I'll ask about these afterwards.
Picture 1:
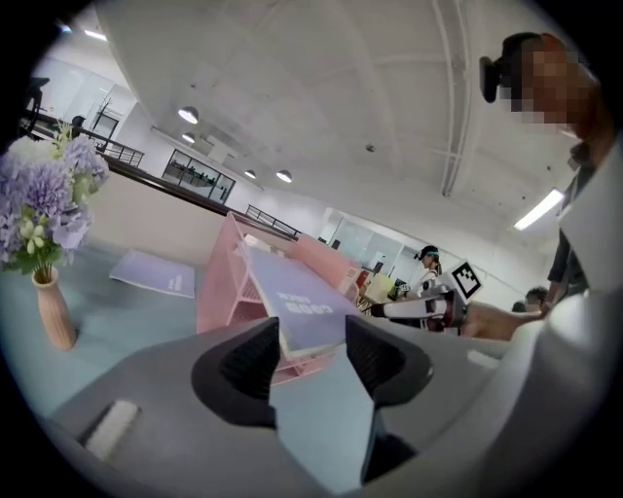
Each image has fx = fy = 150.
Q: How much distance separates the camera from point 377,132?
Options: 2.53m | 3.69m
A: 2.53m
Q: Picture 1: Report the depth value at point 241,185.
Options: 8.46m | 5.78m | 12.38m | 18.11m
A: 5.78m
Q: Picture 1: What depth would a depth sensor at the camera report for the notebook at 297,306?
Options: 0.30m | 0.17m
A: 0.17m
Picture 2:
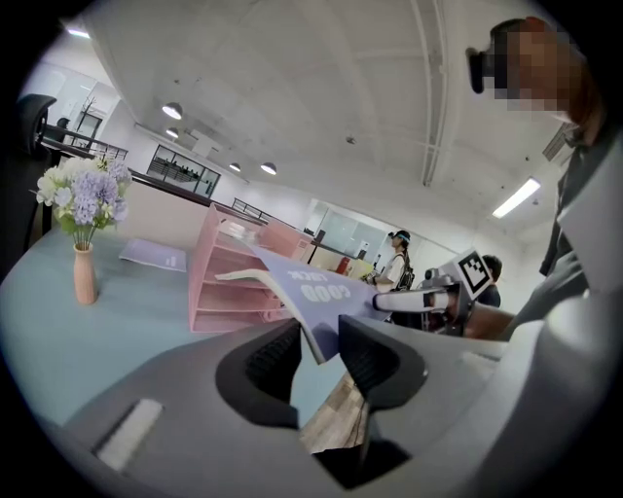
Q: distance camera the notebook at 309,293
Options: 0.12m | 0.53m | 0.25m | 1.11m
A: 0.12m
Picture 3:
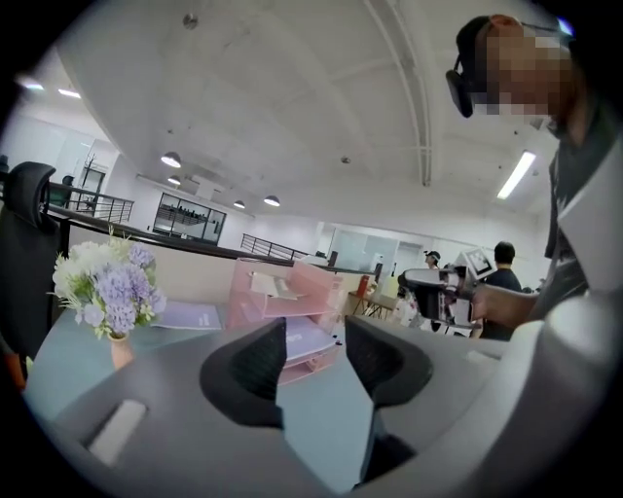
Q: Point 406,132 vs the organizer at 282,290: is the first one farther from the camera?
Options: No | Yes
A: Yes
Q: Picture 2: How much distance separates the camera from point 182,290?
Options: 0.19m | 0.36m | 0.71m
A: 0.36m
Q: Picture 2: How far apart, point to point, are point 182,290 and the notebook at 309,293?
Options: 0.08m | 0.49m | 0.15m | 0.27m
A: 0.49m
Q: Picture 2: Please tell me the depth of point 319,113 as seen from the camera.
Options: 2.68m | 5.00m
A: 2.68m
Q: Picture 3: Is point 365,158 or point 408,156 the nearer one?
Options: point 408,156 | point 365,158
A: point 408,156
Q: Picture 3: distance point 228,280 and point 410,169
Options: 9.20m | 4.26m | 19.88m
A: 4.26m
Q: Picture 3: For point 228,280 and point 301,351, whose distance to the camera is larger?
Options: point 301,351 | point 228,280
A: point 228,280
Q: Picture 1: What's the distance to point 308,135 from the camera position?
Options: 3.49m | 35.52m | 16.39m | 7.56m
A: 3.49m
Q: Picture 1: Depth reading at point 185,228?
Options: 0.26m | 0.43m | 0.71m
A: 0.43m
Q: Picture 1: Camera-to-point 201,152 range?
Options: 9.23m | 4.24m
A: 4.24m
